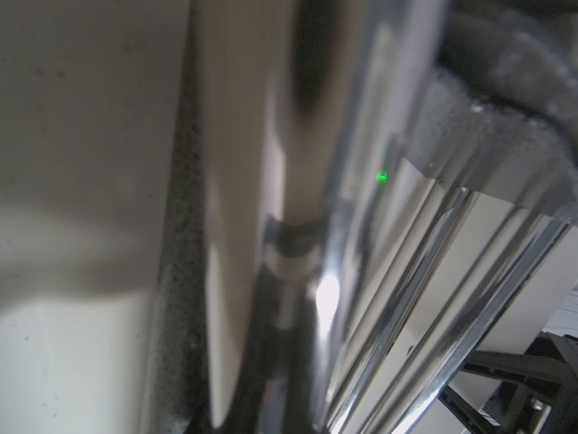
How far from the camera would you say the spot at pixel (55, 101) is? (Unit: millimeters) 59 mm.
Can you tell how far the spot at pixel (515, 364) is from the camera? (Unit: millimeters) 183 mm.
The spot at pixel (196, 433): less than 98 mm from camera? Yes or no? Yes.
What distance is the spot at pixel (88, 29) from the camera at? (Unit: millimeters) 58 mm.
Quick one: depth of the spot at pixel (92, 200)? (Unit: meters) 0.072 m.
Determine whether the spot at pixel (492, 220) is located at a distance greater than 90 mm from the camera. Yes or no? Yes.
